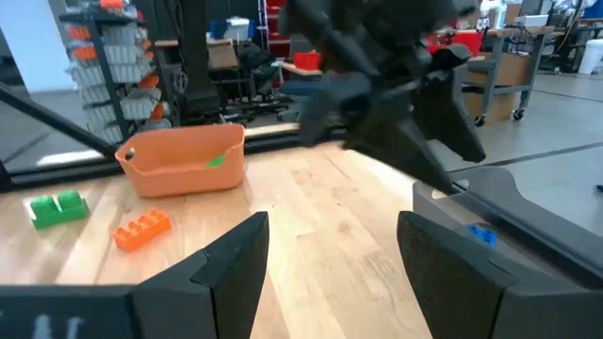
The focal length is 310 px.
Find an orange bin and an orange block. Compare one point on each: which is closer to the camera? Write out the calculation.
Orange bin: pixel (183, 160), depth ≈ 57.7 cm
Orange block: pixel (133, 235), depth ≈ 38.5 cm
Compare the depths: 38.5 < 57.7
Closer: orange block
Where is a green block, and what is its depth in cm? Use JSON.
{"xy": [53, 215], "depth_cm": 44.3}
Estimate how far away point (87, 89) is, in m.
2.07
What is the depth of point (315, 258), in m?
0.36
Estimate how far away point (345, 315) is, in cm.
28.9
